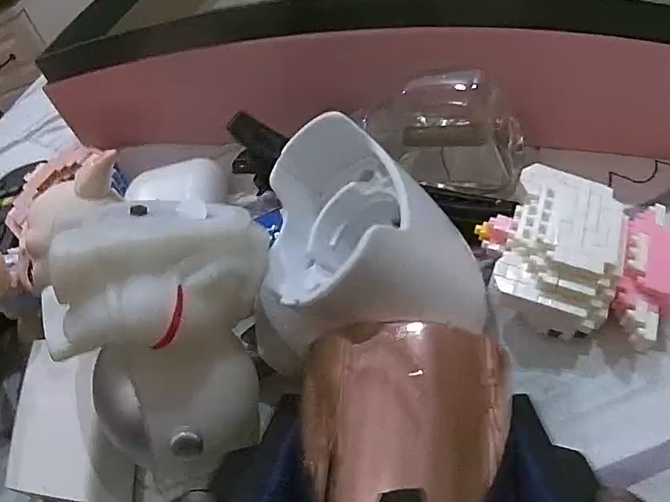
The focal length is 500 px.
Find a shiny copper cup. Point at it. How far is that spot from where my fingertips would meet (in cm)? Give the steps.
Where the fingertips would meet: pixel (405, 421), depth ≈ 12.9 cm
Shiny copper cup: pixel (408, 402), depth ≈ 8.8 cm
Ahead = object depth − fingertip depth = 8.8 − 12.9 = -4.1 cm
Right of the fingertips ≈ 0.0 cm
Down from the fingertips ≈ -1.5 cm
Distance = √(ahead² + right² + down²) = √((-4.1)² + 0.0² + (-1.5)²) = 4.4 cm
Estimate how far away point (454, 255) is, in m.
0.111
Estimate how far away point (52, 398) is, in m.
0.116
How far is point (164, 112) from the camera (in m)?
0.177
